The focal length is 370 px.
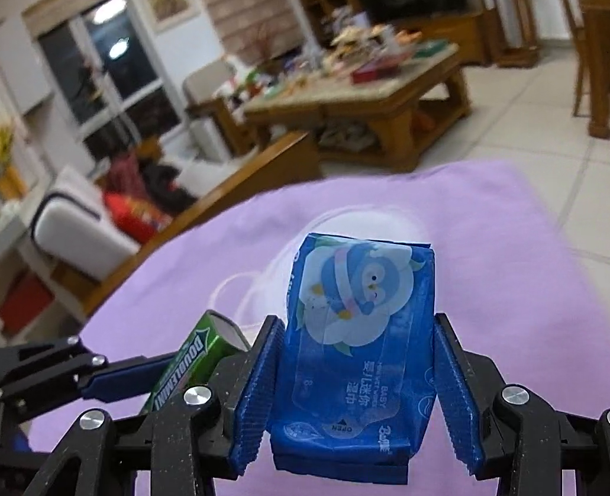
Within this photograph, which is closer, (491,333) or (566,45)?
(491,333)

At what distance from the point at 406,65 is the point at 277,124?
933 mm

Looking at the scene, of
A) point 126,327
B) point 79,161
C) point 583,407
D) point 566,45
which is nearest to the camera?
point 583,407

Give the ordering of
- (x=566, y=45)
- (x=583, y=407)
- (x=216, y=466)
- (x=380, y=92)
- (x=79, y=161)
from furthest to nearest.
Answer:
(x=79, y=161)
(x=566, y=45)
(x=380, y=92)
(x=583, y=407)
(x=216, y=466)

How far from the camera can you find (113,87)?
298.9 cm

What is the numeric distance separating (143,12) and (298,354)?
400.5cm

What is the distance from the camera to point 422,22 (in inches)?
109.89

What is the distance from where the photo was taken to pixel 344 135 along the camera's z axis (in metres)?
2.17

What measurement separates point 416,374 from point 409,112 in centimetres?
180.6

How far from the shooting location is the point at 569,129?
1.52 metres

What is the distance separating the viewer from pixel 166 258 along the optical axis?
0.48 meters

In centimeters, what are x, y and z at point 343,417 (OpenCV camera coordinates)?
(1.1, 5.2, 10.4)

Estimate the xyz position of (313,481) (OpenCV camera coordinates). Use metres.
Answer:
(0.001, 0.139, 0.187)

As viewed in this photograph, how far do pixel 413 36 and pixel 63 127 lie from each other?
305.6 cm

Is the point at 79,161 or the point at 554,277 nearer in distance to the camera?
the point at 554,277

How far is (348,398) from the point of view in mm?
106

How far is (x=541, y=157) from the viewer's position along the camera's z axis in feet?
4.80

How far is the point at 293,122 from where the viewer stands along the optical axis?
2.19m

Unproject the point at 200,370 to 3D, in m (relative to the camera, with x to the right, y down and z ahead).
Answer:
(-0.047, 0.053, 0.150)

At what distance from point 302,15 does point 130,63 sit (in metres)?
2.15

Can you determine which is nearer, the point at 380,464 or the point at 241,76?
the point at 380,464

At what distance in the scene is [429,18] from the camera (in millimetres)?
2774

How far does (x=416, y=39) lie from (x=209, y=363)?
2.24m
